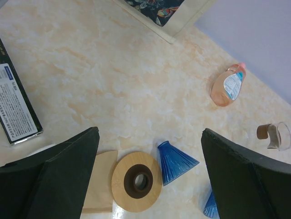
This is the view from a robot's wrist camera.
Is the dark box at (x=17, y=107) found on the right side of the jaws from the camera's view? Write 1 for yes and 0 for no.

0

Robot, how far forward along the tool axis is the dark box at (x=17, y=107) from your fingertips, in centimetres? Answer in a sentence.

The approach depth from the fingertips to the dark box at (x=17, y=107) is about 9.7 centimeters.

